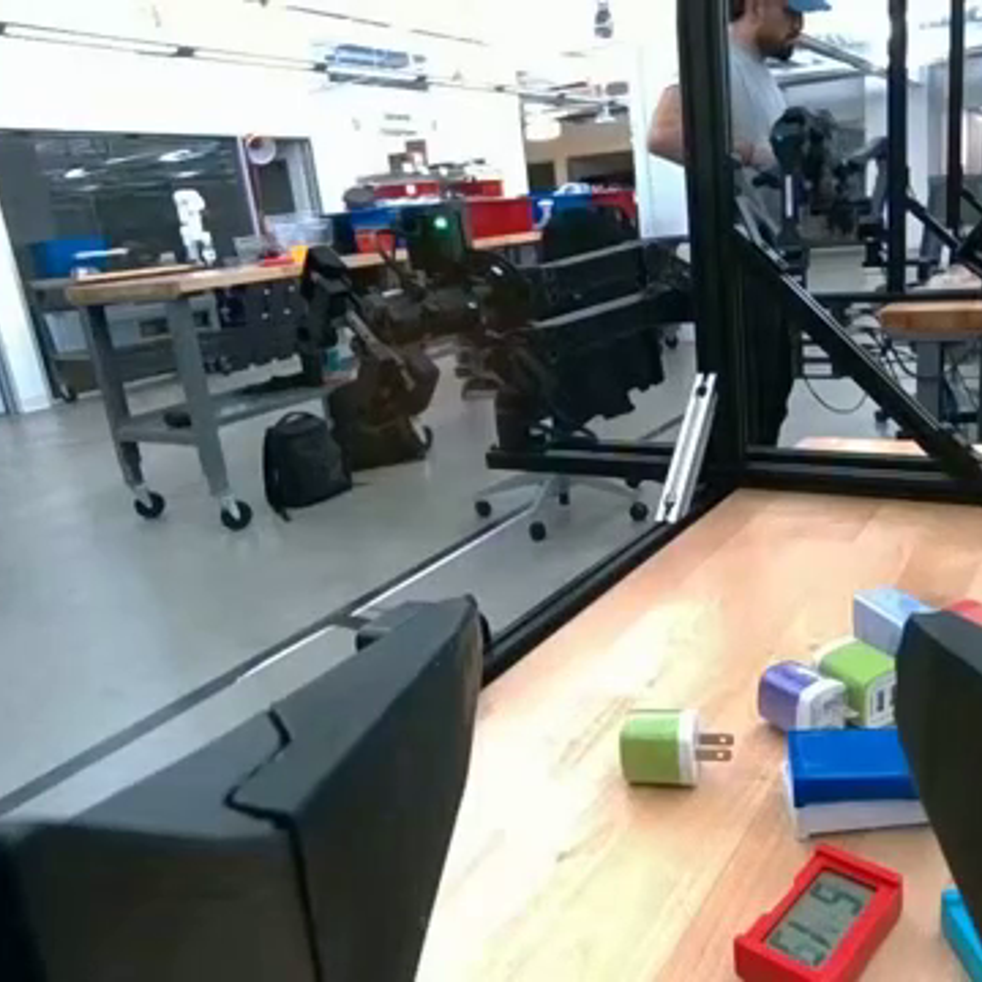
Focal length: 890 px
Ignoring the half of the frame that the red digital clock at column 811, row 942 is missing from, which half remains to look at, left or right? right
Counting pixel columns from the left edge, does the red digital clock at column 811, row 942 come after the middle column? yes
